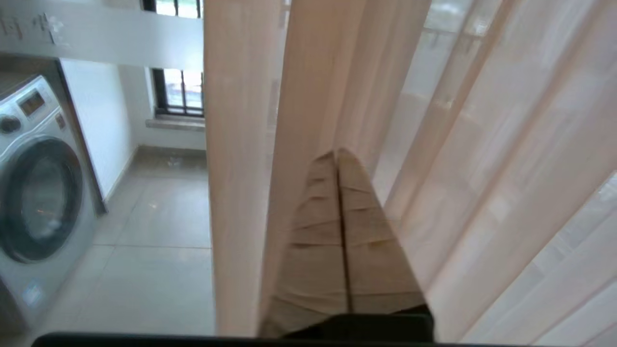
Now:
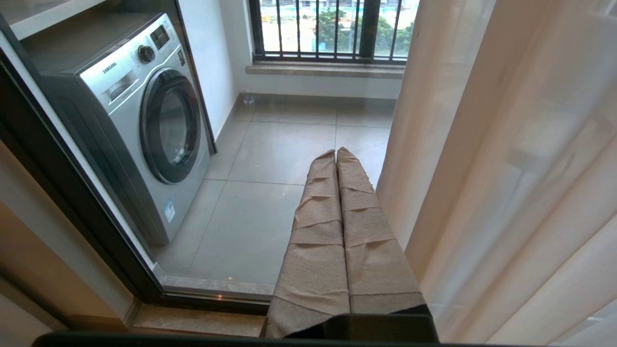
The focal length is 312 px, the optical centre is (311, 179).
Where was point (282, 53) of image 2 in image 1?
[186, 108]
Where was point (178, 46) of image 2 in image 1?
[56, 108]
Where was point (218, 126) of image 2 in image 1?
[108, 185]
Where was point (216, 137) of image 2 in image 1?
[105, 195]
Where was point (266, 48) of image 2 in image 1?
[169, 102]
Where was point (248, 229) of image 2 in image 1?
[135, 302]
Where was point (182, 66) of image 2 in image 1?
[61, 129]
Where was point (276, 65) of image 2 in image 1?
[180, 121]
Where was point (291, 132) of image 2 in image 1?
[192, 189]
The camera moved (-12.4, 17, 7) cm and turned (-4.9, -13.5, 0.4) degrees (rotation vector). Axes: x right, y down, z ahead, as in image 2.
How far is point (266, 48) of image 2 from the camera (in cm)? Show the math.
Match in image 1: (169, 102)
Lens distortion: small
With the camera's turn undone = (169, 102) rotated by (4.9, 13.5, -0.4) degrees = (248, 81)
Shift in y = 81 - 48 = 33 px
Pixels from centre = 81 - 179 = -98 px
Depth = (focal length * move down - pixels from centre * move ahead) / shift = (312 * 17 - (-98) * 7) / 33 = (5304 - (-686)) / 33 = 5990 / 33 = 181.5 cm
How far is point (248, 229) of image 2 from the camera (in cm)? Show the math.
Match in image 1: (135, 302)
Lens distortion: small
With the camera's turn undone = (135, 302) rotated by (4.9, 13.5, -0.4) degrees = (226, 263)
Shift in y = 263 - 229 = 34 px
Pixels from centre = 263 - 179 = 84 px
Depth = (focal length * move down - pixels from centre * move ahead) / shift = (312 * 17 - 84 * 7) / 34 = (5304 - 588) / 34 = 4716 / 34 = 138.7 cm
